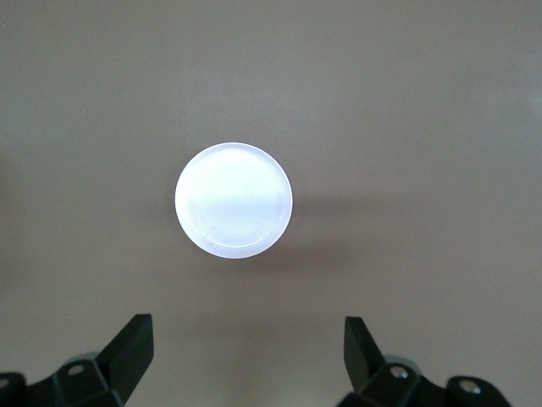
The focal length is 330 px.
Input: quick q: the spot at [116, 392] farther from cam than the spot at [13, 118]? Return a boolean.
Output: false
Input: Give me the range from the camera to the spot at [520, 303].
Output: It's about 56.6 cm away.
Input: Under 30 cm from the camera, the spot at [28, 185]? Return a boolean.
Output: false
